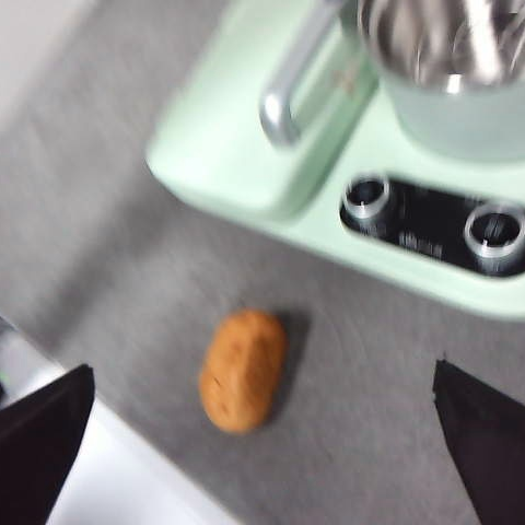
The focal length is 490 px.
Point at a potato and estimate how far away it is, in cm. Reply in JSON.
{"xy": [244, 361], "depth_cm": 35.5}
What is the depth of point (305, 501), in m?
0.348
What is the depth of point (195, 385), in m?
0.429
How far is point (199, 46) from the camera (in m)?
0.622
